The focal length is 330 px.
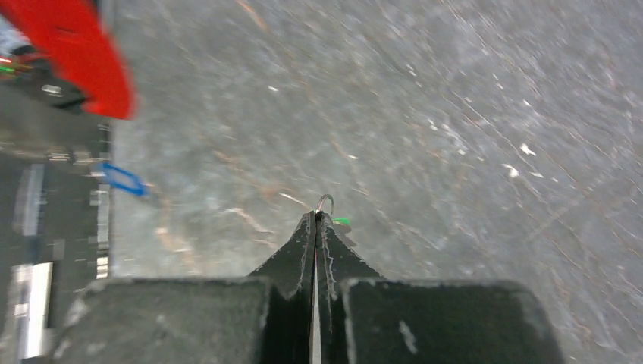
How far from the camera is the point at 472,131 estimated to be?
0.276 meters

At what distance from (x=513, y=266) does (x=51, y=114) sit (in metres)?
0.295

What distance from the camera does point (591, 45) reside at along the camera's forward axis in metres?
0.298

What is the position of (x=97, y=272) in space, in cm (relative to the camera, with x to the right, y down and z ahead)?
(-17.7, 7.1, 25.9)

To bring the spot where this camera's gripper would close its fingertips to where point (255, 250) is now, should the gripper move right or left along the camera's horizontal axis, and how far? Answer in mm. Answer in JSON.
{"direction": "left", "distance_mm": 48}

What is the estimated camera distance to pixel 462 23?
322mm

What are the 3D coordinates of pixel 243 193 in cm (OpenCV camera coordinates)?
(-6.3, 0.9, 27.3)

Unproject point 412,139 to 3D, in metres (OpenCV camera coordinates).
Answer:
(0.078, -0.037, 0.278)

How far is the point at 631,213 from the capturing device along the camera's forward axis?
0.238 metres

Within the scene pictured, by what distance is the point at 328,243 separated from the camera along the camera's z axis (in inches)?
4.06

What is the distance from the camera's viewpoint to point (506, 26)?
316 millimetres

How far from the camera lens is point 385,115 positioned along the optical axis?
0.950 ft

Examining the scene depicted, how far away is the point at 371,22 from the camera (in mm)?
334

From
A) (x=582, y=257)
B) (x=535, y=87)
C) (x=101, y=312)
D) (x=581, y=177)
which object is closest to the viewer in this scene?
(x=101, y=312)

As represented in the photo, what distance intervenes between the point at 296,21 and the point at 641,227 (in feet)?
1.128

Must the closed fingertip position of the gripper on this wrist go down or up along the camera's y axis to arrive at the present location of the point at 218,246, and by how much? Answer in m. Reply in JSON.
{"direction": "down", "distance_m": 0.033}

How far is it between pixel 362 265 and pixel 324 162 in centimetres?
19.4

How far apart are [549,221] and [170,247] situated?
0.958ft

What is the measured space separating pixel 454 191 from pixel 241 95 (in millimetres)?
209

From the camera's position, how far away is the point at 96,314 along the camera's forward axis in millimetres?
31

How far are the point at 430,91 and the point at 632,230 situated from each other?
18.2 cm

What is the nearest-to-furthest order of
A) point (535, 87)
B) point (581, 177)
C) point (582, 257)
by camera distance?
point (582, 257)
point (581, 177)
point (535, 87)

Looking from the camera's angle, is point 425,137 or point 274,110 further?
point 274,110

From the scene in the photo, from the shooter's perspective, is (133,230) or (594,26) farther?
(594,26)

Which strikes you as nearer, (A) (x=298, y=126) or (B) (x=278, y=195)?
(B) (x=278, y=195)

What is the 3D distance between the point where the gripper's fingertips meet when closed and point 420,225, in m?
0.128

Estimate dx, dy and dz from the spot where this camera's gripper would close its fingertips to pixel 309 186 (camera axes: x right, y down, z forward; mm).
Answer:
(-7, -14, 121)
